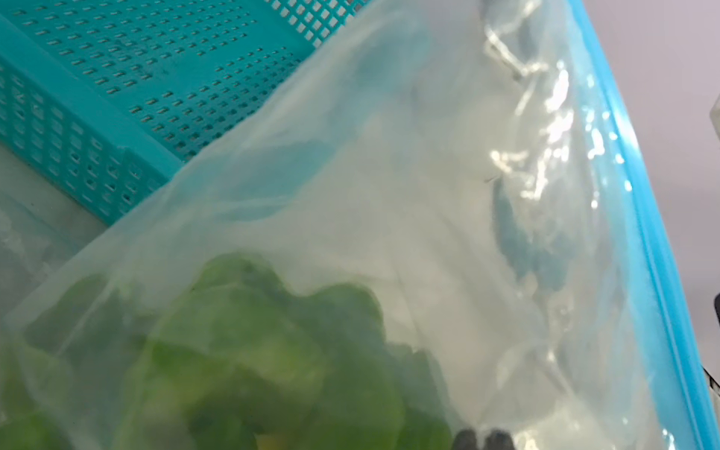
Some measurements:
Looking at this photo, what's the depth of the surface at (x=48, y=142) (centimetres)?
Approximately 29.4 centimetres.
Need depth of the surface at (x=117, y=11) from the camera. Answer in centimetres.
Approximately 45.1 centimetres.
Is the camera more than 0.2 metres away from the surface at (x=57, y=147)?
Yes.
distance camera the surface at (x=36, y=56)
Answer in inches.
Approximately 10.3 inches.
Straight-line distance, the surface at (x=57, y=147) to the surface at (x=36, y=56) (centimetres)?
Approximately 4.7 centimetres.
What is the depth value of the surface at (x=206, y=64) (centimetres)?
Approximately 46.7 centimetres.
